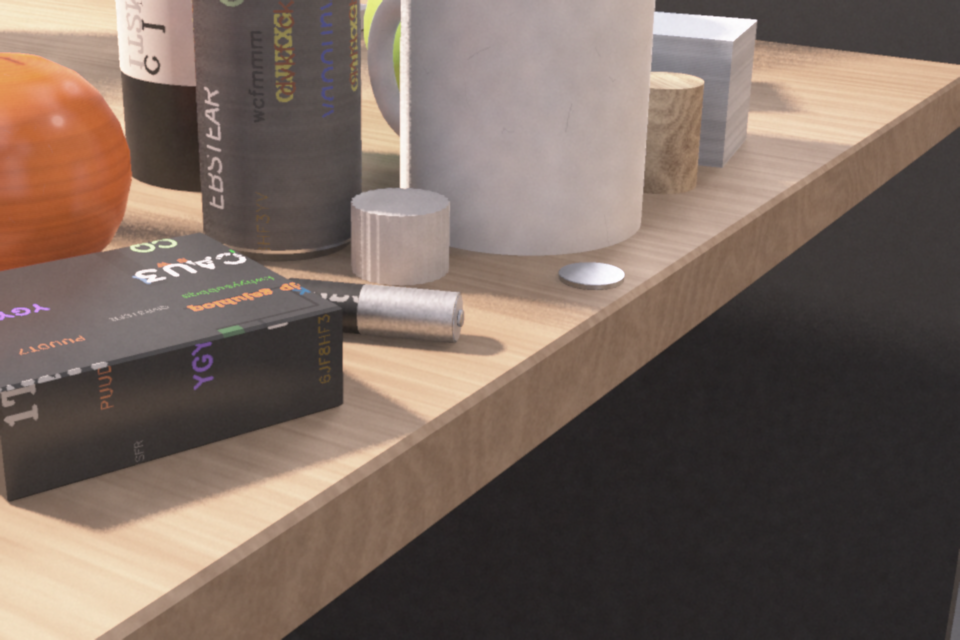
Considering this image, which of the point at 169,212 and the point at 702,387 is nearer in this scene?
the point at 169,212

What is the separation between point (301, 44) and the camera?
446 mm

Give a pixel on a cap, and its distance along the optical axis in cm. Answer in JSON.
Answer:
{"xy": [400, 236], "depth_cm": 44.9}

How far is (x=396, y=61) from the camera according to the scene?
660 mm

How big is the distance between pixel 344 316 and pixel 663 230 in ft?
0.49

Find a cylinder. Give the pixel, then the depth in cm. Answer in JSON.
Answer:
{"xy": [673, 133], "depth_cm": 54.6}

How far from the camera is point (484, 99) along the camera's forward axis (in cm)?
46.8

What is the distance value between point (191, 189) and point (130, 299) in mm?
188

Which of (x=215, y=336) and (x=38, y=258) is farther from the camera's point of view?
(x=38, y=258)

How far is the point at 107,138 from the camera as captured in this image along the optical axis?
426 millimetres

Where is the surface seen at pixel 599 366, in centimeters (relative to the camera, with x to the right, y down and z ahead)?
(3.6, 1.4, 44.2)

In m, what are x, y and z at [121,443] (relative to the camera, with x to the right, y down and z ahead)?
(-0.082, 0.028, 0.334)

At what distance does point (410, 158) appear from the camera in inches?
19.58

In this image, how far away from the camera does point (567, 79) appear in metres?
0.47

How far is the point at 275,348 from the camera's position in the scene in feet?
1.16

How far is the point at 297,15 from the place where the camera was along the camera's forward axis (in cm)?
44.3

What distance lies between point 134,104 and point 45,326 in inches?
8.58

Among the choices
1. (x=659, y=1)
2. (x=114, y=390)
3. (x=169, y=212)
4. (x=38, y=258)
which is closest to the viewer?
(x=114, y=390)

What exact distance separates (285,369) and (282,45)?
0.13m
